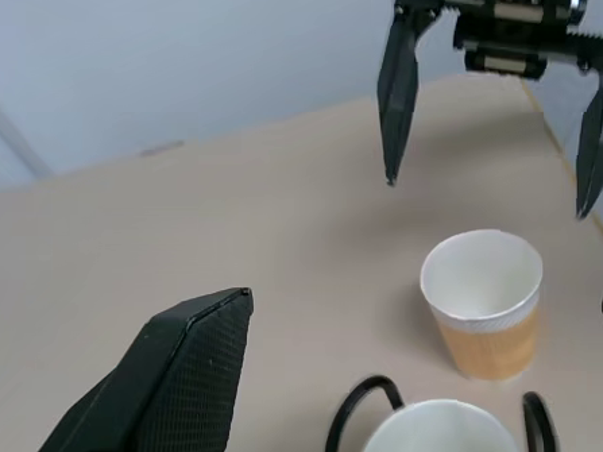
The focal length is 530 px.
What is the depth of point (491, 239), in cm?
32.8
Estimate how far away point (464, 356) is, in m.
0.33
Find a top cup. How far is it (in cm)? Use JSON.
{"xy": [480, 275], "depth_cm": 33.7}
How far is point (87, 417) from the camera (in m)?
0.06
